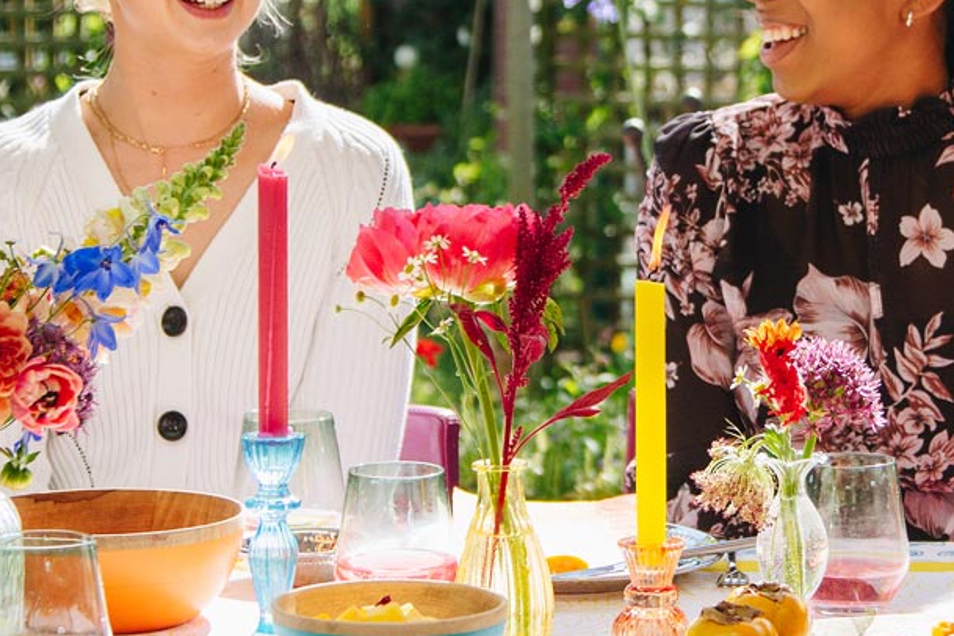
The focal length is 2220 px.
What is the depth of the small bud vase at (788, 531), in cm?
189.8
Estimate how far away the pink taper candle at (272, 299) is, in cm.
187.4
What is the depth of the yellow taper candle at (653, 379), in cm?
184.9
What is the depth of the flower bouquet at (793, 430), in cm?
194.3
